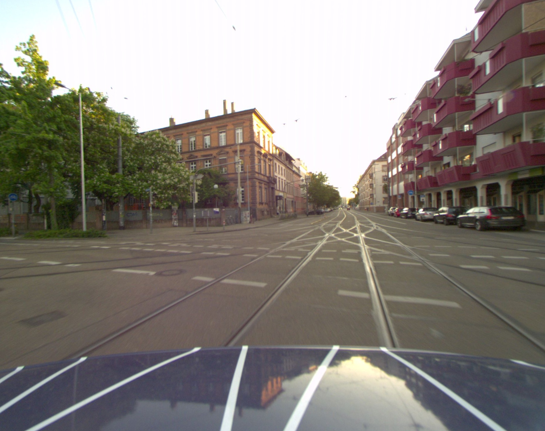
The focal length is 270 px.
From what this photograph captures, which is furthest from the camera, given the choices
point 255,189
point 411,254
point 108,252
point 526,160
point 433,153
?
point 255,189

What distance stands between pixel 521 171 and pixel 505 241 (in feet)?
25.7

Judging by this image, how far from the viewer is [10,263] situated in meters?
8.62

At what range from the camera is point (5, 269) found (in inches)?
309

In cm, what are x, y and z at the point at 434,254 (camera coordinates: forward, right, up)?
(981, 542, -133)

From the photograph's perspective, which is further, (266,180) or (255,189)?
(266,180)

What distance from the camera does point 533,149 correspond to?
586 inches

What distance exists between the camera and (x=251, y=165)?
37342mm

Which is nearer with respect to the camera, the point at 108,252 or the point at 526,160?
the point at 108,252

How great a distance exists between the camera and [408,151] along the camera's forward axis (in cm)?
3993

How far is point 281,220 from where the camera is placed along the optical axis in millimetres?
37305

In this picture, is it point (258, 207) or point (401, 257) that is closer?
point (401, 257)

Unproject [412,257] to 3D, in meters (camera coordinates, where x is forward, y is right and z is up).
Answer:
(9.49, 4.54, -1.37)

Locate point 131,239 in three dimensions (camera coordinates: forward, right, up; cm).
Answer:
(1761, -977, -163)

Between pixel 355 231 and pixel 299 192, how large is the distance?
5838cm

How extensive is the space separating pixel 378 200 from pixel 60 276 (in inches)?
3332

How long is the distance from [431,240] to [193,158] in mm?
35084

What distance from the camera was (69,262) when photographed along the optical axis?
8828mm

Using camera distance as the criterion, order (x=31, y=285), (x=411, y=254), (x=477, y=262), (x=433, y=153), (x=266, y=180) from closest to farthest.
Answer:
(x=31, y=285)
(x=477, y=262)
(x=411, y=254)
(x=433, y=153)
(x=266, y=180)

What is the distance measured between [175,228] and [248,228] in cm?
660

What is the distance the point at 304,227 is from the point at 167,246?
43.6 ft

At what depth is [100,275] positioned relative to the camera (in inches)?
272

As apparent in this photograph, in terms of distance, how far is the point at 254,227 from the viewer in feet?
85.5
